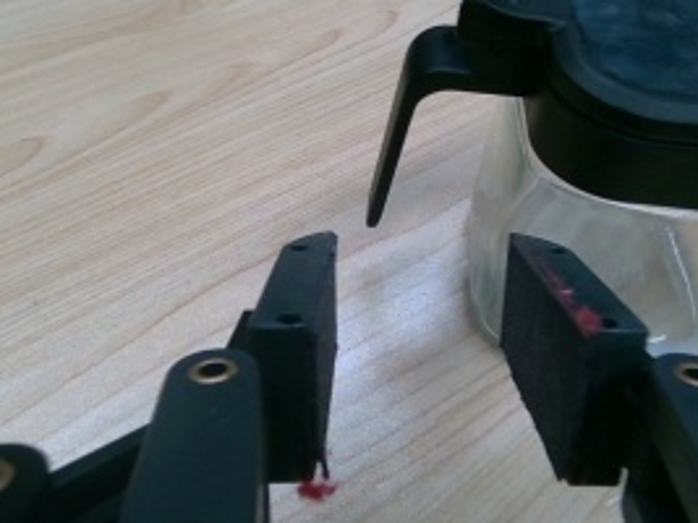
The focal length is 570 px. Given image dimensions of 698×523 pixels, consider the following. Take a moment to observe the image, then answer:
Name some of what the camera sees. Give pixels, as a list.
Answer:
- jar (662,241)

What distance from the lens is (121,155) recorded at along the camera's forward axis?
0.207m

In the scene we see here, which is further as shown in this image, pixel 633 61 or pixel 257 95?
pixel 257 95

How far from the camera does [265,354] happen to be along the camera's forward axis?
0.075m

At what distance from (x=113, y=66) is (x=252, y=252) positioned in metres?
0.120

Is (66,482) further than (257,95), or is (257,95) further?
(257,95)

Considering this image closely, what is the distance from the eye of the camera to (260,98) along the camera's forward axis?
22.9cm

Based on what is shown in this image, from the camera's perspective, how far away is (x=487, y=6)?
0.106 meters

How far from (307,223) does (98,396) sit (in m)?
0.080

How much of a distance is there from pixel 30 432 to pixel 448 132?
0.551 ft

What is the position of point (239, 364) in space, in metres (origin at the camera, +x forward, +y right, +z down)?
(0.071, -0.014, 0.013)

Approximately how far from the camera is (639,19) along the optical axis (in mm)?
108

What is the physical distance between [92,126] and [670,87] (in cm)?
19.5

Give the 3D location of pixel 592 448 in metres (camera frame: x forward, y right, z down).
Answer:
(0.075, 0.033, 0.025)

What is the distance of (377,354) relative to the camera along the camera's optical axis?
6.31 inches

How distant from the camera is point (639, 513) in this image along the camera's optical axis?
0.216ft

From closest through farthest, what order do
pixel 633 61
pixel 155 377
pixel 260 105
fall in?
pixel 633 61 < pixel 155 377 < pixel 260 105

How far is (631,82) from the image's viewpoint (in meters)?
0.096
